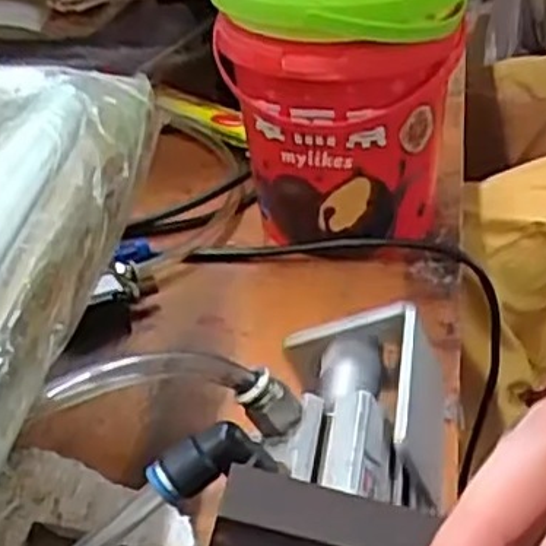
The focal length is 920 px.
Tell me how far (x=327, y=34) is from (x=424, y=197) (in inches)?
4.70

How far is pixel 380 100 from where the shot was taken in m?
0.487

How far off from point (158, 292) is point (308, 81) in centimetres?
14.1

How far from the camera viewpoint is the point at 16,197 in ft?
1.023

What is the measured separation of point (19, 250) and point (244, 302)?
0.231 meters

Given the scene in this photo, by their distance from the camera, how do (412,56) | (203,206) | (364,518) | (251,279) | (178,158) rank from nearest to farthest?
(364,518), (412,56), (251,279), (203,206), (178,158)

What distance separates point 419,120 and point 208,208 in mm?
160

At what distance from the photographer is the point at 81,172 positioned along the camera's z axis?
0.335 meters

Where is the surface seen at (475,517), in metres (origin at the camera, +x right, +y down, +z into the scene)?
(0.043, 0.052, 0.189)

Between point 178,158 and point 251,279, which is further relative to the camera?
point 178,158

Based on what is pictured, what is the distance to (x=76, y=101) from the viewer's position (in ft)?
1.219

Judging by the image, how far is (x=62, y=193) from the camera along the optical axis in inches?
12.67

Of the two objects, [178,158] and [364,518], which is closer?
[364,518]

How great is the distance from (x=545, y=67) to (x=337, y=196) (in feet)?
2.573

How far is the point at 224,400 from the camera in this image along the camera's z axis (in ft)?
1.481

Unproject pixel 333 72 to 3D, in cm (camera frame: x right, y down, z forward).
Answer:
(3.1, -9.9, 47.6)

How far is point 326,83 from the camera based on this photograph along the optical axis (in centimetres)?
48.3

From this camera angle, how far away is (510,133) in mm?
1199

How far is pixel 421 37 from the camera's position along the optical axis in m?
0.474

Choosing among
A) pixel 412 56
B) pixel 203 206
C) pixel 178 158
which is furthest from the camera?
pixel 178 158

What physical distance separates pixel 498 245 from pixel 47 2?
1.212 feet

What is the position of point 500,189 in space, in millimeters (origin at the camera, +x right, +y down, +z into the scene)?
(183, -67, 743)
